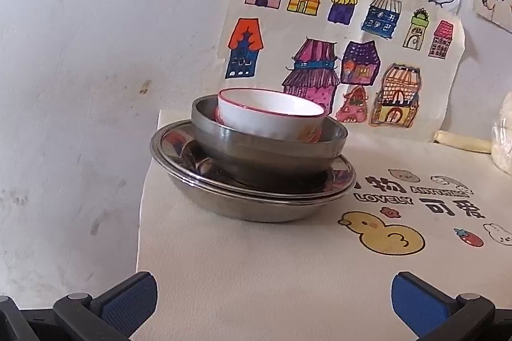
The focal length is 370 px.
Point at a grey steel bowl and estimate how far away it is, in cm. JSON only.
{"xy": [265, 162], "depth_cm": 25.3}
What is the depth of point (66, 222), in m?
0.48
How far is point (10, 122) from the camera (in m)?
0.40
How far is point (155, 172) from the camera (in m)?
0.29
